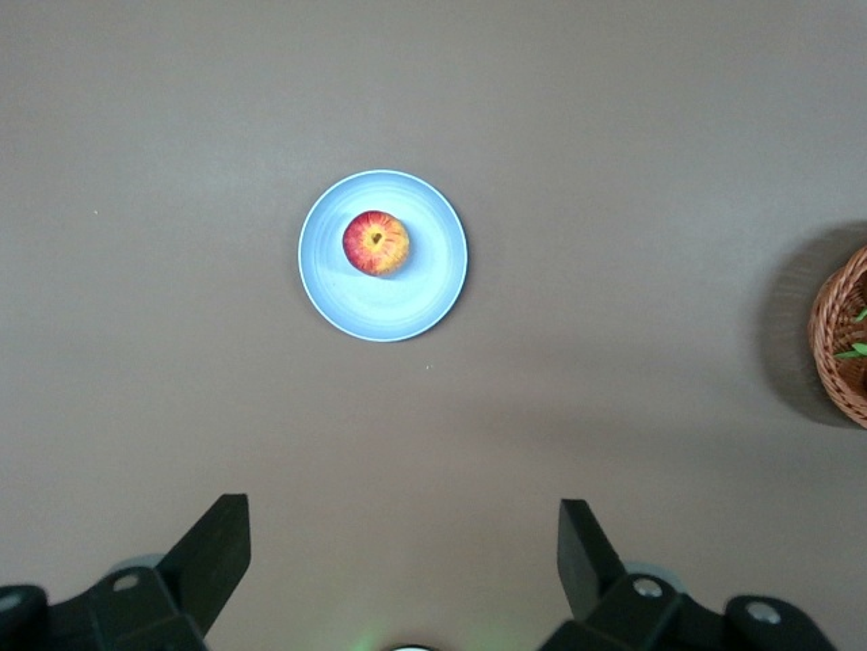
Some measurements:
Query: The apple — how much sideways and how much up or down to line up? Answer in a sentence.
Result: For a straight-on approach to the apple, shift the end effector 6 cm to the left and 13 cm up.
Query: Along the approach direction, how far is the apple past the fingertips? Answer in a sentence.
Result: The axial distance from the jaws to the apple is 42 cm.
